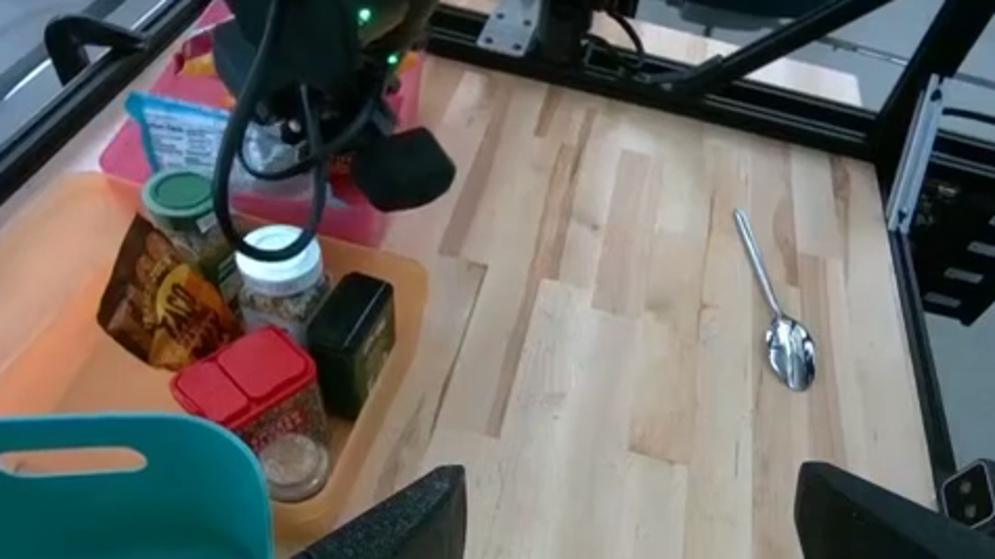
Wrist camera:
- Scanning the camera image from right to left, does the brown foil pouch show up later than the gripper?
- yes
- Someone sees this photo reflected in a mirror. Which half, right or left, should they look at to find the green-lidded jar at [181, 206]?
- right
